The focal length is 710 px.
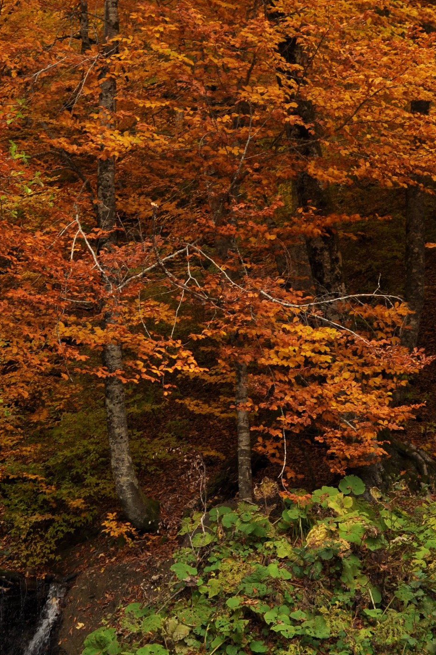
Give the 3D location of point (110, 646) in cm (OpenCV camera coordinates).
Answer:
(-104, 300, 707)

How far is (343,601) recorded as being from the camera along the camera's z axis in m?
7.33

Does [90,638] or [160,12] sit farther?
[160,12]

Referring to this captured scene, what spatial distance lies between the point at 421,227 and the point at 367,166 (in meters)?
3.55

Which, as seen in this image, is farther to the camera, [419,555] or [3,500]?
[3,500]

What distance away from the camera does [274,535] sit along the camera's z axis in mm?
7892

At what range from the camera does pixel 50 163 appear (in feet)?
44.5

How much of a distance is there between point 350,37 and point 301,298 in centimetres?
359

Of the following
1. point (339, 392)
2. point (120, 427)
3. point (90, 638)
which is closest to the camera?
point (90, 638)

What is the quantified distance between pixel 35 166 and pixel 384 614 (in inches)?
309

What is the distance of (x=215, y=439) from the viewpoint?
40.6 ft

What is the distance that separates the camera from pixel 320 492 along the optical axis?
312 inches

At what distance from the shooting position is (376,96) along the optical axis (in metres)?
8.88

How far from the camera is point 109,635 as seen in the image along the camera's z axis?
709 cm

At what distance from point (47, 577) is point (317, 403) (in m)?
5.00

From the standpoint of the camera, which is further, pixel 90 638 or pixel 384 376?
pixel 384 376

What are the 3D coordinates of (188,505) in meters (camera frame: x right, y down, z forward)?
(-0.46, 2.56, 10.68)

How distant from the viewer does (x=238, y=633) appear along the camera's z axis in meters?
7.17

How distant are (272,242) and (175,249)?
153cm

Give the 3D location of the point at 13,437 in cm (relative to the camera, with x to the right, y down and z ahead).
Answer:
(-330, 175, 1147)

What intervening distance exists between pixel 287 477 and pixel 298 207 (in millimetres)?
3662

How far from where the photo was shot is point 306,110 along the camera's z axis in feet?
31.2

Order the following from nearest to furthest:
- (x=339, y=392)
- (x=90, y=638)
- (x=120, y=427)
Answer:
(x=90, y=638) < (x=339, y=392) < (x=120, y=427)
